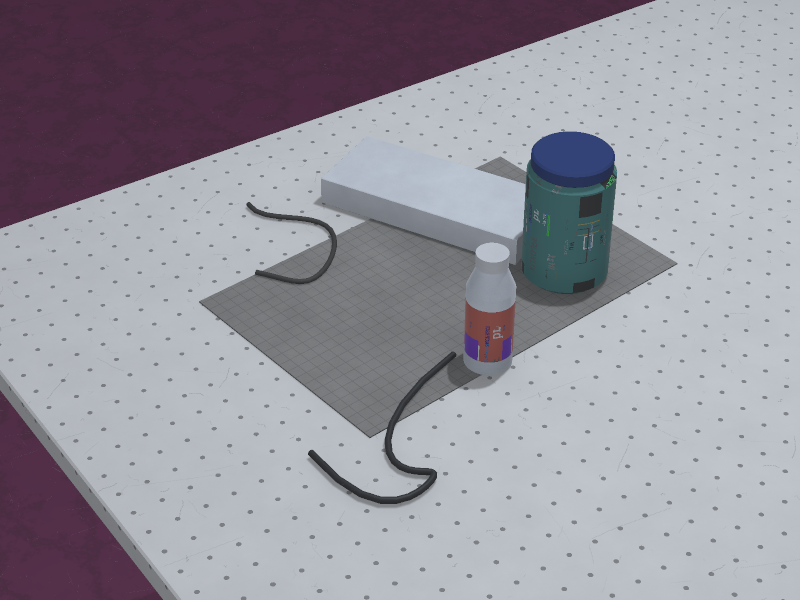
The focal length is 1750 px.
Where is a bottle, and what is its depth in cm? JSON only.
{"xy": [490, 312], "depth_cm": 155.2}
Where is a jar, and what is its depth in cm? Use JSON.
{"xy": [568, 212], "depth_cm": 163.0}
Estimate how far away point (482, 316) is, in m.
1.557
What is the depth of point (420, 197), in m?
1.771
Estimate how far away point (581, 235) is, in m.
1.646
